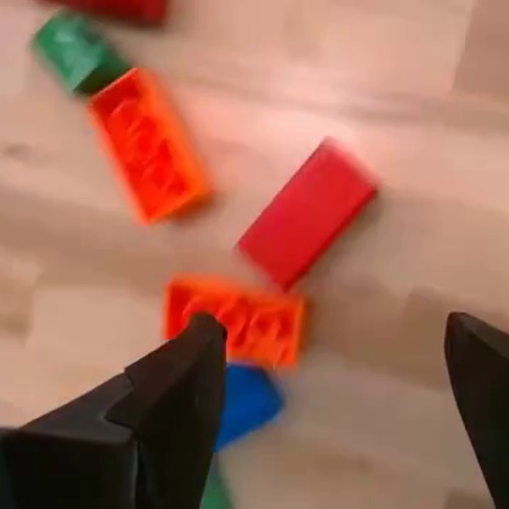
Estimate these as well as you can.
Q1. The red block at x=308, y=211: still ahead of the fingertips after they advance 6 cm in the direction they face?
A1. yep

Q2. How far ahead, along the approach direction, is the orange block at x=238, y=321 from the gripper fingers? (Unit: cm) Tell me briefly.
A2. 9.0 cm from the fingertips.

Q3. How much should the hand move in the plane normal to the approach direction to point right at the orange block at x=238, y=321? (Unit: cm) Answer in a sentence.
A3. The gripper should go 3.5 cm to the left and 4.4 cm down.

